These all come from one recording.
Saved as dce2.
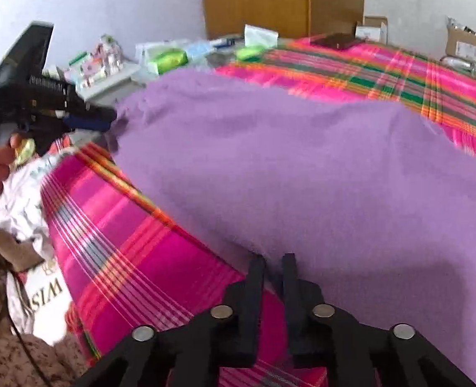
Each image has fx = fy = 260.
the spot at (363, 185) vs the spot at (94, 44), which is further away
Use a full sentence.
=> Measured from the camera, the farther of the spot at (363, 185) and the spot at (94, 44) is the spot at (94, 44).
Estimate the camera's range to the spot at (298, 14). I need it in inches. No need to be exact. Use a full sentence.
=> In camera coordinates, the spot at (298, 14) has a depth of 36 in.
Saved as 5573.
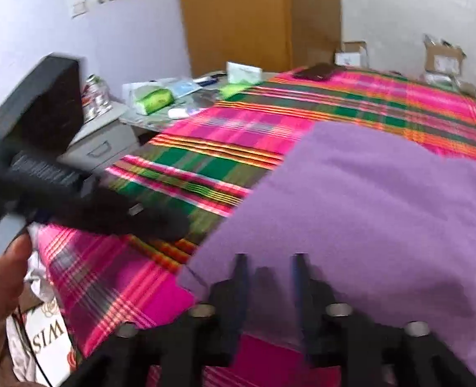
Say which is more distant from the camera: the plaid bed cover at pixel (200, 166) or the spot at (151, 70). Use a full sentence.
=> In this photo, of the plaid bed cover at pixel (200, 166) and the spot at (151, 70), the more distant one is the spot at (151, 70).
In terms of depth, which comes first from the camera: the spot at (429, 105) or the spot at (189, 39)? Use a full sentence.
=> Checking the spot at (429, 105) against the spot at (189, 39), the one with less depth is the spot at (429, 105).
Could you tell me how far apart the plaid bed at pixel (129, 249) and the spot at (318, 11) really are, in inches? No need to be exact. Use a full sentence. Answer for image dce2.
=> A string stretched from the plaid bed at pixel (129, 249) to the spot at (318, 11) would measure 48 in.
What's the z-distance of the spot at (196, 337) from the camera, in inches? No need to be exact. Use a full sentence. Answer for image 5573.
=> The camera sees the spot at (196, 337) at a depth of 3 in.
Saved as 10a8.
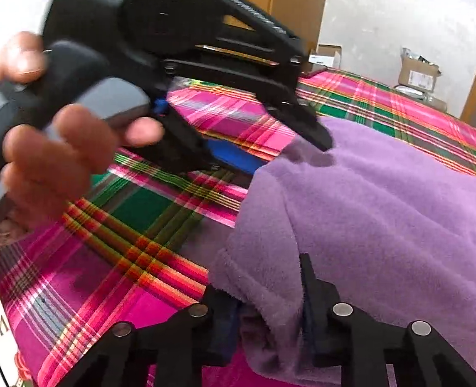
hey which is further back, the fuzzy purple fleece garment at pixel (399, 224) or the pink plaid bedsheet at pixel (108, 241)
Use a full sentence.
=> Of the pair the fuzzy purple fleece garment at pixel (399, 224) and the pink plaid bedsheet at pixel (108, 241), the one farther out is the pink plaid bedsheet.
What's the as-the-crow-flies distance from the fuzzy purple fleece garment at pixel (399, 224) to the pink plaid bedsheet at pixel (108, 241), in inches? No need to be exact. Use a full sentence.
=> Between the fuzzy purple fleece garment at pixel (399, 224) and the pink plaid bedsheet at pixel (108, 241), the distance is 7 in.
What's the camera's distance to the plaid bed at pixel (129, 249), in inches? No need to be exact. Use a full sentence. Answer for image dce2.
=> In camera coordinates, the plaid bed at pixel (129, 249) has a depth of 7 in.
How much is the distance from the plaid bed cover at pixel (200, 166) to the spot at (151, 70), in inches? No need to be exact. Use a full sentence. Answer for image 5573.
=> distance from the plaid bed cover at pixel (200, 166) to the spot at (151, 70) is roughly 56 in
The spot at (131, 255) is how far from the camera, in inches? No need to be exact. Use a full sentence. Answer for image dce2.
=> The camera is separated from the spot at (131, 255) by 7 in.
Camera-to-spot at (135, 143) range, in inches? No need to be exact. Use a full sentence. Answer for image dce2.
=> The distance between the lens and the spot at (135, 143) is 10 in.
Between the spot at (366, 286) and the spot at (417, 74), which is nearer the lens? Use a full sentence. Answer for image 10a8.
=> Weighing the spot at (417, 74) against the spot at (366, 286) for camera distance, the nearer is the spot at (366, 286).
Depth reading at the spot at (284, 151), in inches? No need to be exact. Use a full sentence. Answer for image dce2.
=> The z-distance from the camera to the spot at (284, 151) is 8 in.
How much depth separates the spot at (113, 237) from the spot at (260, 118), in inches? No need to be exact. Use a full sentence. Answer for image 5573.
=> The front-to-back separation from the spot at (113, 237) back to the spot at (260, 118) is 5 in.
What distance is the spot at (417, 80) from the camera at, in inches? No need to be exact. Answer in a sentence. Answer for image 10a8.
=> The camera's distance to the spot at (417, 80) comes out to 37 in.
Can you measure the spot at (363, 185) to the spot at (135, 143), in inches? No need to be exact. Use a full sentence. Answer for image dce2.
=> The distance separating the spot at (363, 185) and the spot at (135, 143) is roughly 9 in.
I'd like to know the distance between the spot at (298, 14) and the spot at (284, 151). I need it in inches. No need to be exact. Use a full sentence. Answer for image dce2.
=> The spot at (298, 14) and the spot at (284, 151) are 42 in apart.
